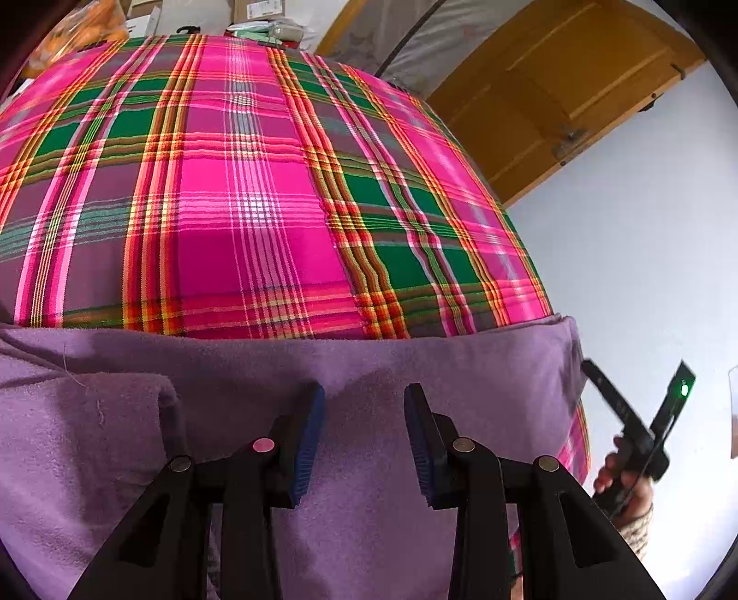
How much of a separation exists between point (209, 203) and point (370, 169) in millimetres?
153

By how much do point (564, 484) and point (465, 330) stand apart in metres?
0.166

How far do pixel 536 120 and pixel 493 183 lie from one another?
0.375 meters

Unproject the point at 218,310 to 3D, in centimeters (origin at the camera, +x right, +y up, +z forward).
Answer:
(-7.1, 0.3, 12.3)

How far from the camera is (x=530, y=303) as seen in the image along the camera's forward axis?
310 millimetres

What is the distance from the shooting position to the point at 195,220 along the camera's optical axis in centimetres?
13.1

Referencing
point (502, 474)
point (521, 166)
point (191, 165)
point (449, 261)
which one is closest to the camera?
point (502, 474)

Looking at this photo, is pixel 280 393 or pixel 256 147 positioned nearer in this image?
pixel 280 393

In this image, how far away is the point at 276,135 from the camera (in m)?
0.191

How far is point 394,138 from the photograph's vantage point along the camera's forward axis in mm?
299

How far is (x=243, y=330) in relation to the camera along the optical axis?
4.97 inches

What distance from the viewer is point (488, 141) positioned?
1.059m

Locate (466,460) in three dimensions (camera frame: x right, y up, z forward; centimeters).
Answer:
(2.8, -4.1, 7.0)

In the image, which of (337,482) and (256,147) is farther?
(256,147)

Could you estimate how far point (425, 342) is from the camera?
164 mm

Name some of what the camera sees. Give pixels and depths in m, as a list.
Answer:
- bed (258, 222): 0.153 m

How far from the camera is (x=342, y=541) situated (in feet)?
0.327

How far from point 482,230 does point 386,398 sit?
0.261m
